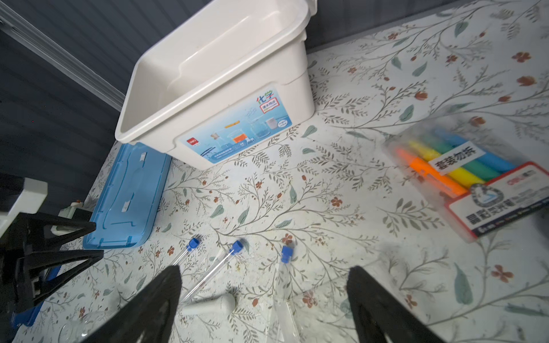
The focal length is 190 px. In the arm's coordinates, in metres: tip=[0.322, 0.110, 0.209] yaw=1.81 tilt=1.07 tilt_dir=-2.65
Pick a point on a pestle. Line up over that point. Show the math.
Pestle: at (208, 306)
Going straight down, the gripper lands at: (325, 285)
Gap right in the picture ≈ -0.173 m
Gap up in the picture ≈ -0.023 m
Picture right, in the arm's axes = (cos(yaw), sin(yaw)) = (cos(1.81), sin(1.81)) = (-0.237, 0.972)
Picture up, in the arm's axes = (-sin(yaw), cos(yaw)) = (-0.972, -0.237)
Move = gap right · picture right + gap up · picture up = -0.173 · (-0.237, 0.972) + (-0.023) · (-0.972, -0.237) = (0.063, -0.163) m
Goal = tip + move = (0.322, 0.110) + (0.063, -0.163) = (0.385, -0.053) m
Distance to move = √(0.063² + (-0.163)²) = 0.175 m
Lined up to begin with (within 0.02 m)? 0.175 ≥ 0.02, so no
